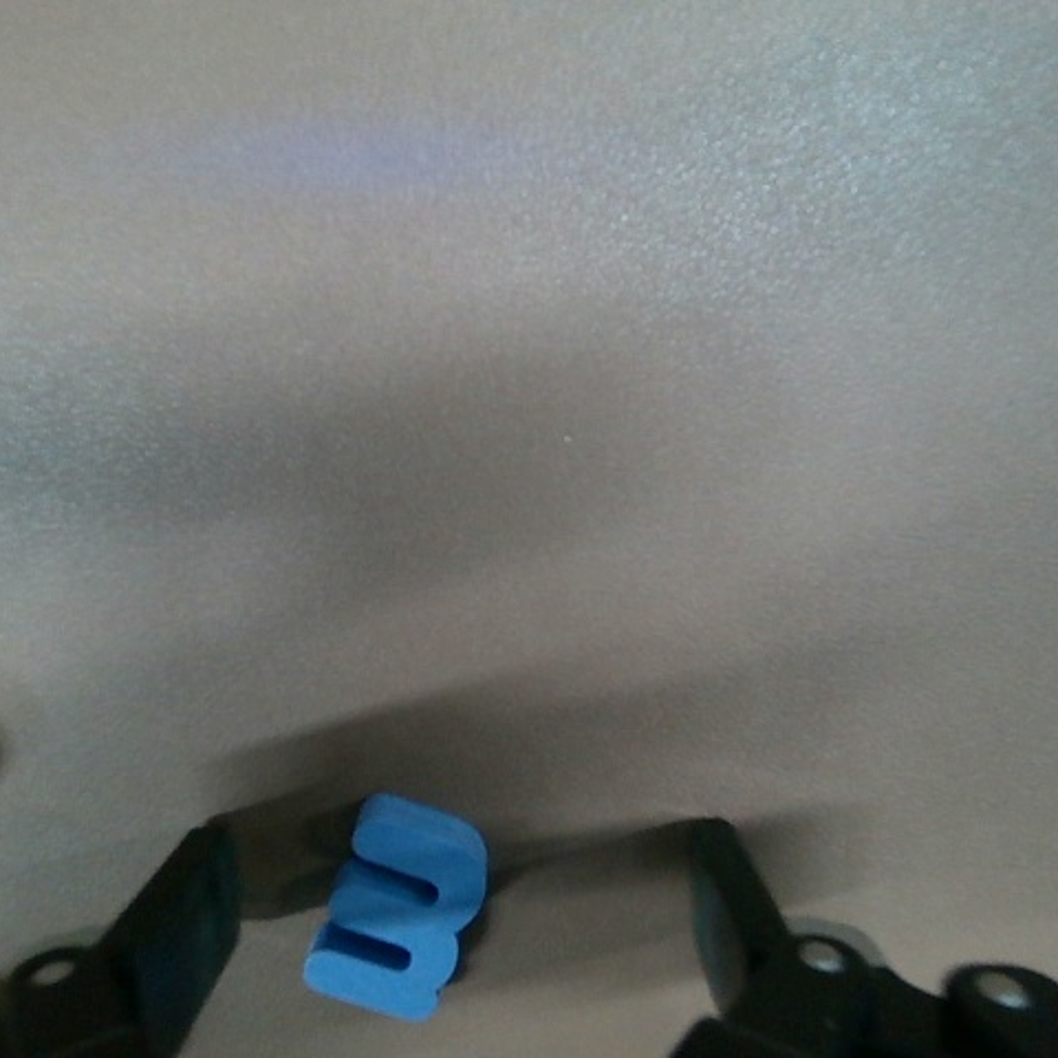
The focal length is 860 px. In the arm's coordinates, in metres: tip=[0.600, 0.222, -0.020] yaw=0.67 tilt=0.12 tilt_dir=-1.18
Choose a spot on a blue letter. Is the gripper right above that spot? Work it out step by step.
Blue letter: at (395, 909)
Where the gripper would land: (464, 843)
Offset right in the image ≈ -0.010 m
Offset up in the image ≈ 0.002 m
Image right, in the arm's axes = (cos(yaw), sin(yaw)) = (cos(0.67), sin(0.67)) = (0.784, 0.621)
Image up, in the arm's axes = (-sin(yaw), cos(yaw)) = (-0.621, 0.784)
Move = offset right × image right + offset up × image up = -0.010 × (0.784, 0.621) + 0.002 × (-0.621, 0.784) = (-0.009, -0.005) m
New position = tip + move = (0.600, 0.222) + (-0.009, -0.005) = (0.591, 0.217) m
Distance to move = √((-0.009)² + (-0.005)²) = 0.010 m
Lined up (within 0.02 m)? 0.010 < 0.02, so yes
